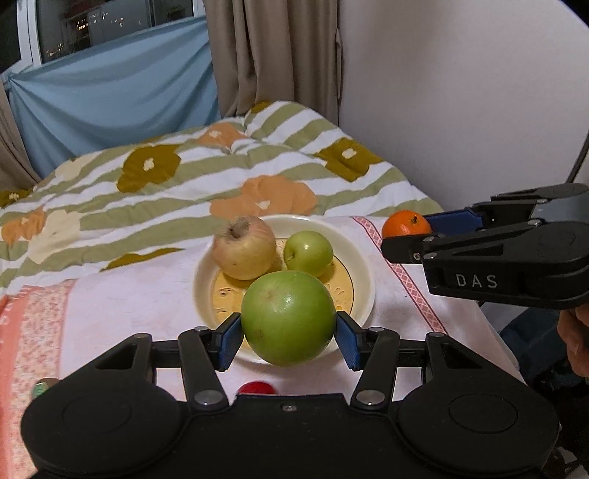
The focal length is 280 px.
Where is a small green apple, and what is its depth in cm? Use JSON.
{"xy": [307, 250], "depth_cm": 29.1}
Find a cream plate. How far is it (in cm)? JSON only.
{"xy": [348, 280], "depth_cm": 31.5}
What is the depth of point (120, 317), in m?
0.286
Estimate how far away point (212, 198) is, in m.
0.741
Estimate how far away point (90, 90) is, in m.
0.913
